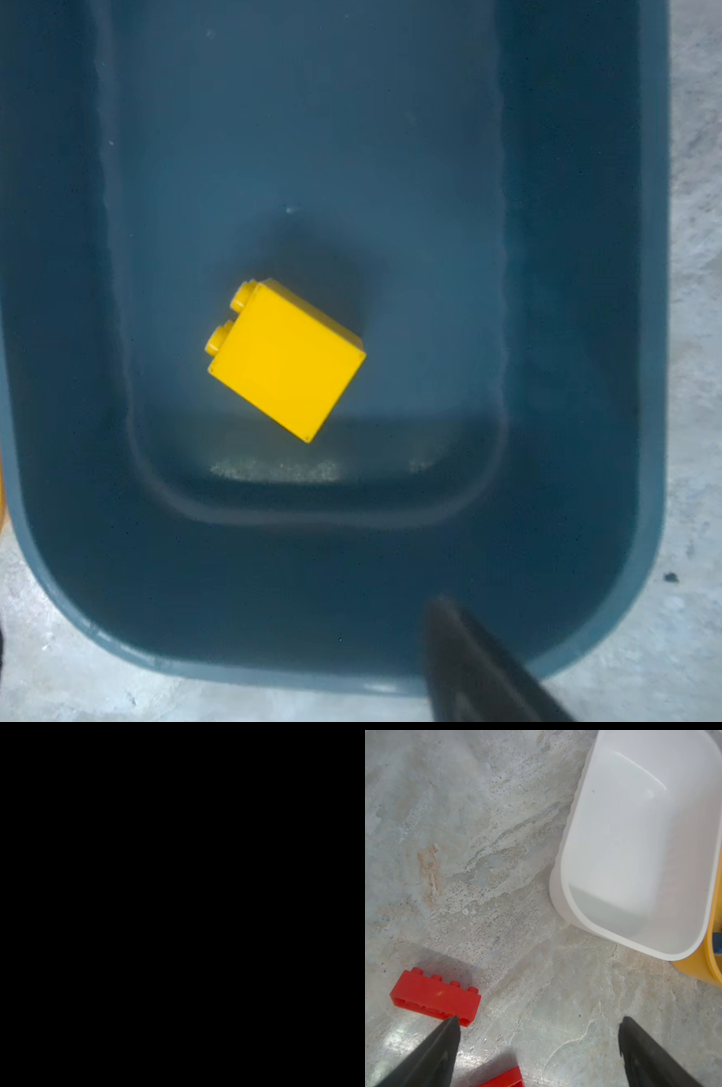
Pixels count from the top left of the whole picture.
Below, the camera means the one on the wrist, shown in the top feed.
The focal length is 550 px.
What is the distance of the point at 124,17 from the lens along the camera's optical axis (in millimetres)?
174

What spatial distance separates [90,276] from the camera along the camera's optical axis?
0.18 metres

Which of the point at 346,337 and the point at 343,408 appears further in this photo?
the point at 343,408

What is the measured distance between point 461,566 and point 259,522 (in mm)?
69

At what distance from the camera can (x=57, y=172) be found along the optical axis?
0.510 ft

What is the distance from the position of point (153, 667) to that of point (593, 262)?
15.2 cm

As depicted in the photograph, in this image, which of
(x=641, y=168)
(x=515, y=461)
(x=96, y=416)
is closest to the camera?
(x=641, y=168)

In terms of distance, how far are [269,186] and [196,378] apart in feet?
0.23

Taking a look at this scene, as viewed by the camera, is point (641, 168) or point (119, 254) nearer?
point (641, 168)

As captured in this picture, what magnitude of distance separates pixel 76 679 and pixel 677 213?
0.28m

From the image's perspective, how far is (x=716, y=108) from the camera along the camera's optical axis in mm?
197

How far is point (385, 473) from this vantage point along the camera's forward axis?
0.682 feet

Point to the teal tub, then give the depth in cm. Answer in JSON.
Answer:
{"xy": [45, 171], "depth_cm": 14.9}

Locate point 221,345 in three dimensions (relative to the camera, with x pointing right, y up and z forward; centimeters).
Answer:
(-4.5, 0.5, 16.9)

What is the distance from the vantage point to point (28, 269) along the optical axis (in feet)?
0.46

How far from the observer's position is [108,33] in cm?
17.4

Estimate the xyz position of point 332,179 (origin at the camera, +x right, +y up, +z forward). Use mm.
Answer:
(-11, 59, 189)

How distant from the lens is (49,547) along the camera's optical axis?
0.475 ft
